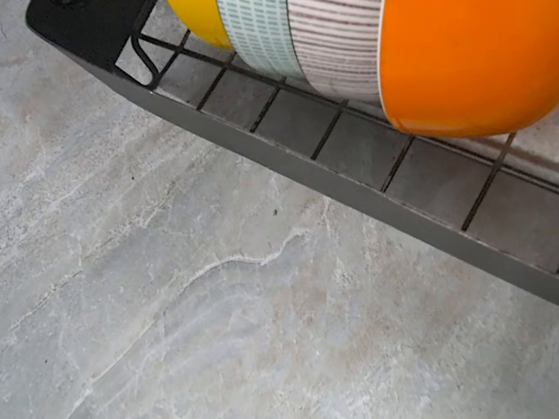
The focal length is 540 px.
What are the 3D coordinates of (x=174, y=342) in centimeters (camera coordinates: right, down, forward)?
(-5.0, 6.2, 27.3)

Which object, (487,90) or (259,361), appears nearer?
(487,90)

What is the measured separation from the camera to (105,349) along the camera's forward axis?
294mm

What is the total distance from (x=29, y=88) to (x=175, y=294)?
200mm

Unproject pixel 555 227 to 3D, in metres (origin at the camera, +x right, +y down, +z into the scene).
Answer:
(0.107, 0.007, 0.195)

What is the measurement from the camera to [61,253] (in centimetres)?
33.4

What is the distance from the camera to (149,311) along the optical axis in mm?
287

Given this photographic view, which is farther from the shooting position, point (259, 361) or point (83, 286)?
point (83, 286)

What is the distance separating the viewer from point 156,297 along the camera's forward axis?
0.944 feet

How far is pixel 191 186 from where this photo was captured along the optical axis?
0.977 feet

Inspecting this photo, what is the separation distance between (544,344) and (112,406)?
209 mm

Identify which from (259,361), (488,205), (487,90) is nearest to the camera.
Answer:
(487,90)

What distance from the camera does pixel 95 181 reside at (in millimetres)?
338

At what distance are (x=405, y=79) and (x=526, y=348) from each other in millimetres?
106

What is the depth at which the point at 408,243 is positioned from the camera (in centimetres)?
22.5

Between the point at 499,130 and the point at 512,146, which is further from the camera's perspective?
the point at 512,146

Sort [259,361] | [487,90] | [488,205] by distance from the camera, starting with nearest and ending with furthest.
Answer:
1. [487,90]
2. [488,205]
3. [259,361]

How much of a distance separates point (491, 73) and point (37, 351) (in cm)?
27.9

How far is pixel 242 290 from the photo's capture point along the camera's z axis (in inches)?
10.30

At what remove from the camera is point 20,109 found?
39.6 centimetres

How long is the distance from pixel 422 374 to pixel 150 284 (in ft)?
0.497

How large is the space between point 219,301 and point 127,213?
83 millimetres

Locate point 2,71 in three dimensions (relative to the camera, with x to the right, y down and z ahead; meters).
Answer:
(-0.191, -0.089, 0.422)
